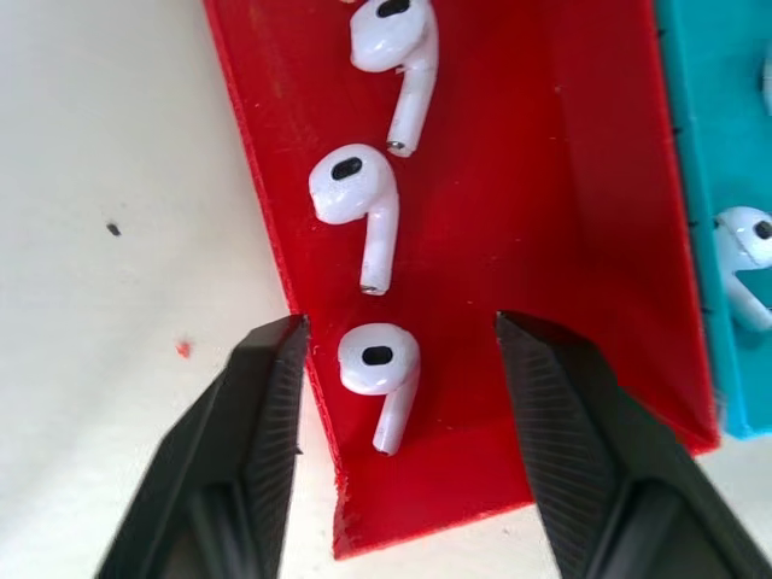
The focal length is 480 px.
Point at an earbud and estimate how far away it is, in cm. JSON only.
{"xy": [379, 355], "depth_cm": 12.8}
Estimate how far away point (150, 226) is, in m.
0.143
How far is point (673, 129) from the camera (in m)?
0.103
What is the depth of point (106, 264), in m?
0.143
